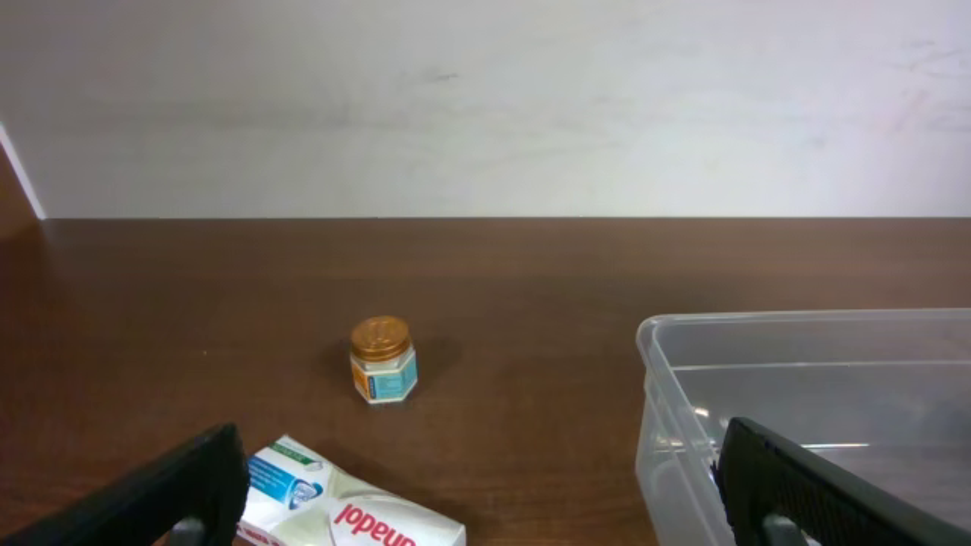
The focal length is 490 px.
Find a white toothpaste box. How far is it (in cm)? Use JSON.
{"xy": [354, 513], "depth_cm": 23.6}
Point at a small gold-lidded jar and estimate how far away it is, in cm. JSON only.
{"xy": [383, 358], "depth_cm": 32.4}
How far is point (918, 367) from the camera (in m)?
0.284
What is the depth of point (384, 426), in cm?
32.8
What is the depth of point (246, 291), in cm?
47.6
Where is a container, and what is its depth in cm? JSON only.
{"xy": [402, 520], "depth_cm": 23.5}
